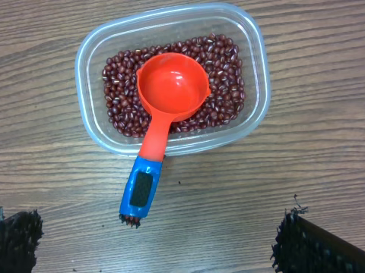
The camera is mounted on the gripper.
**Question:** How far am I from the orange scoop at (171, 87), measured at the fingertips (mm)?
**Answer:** 167

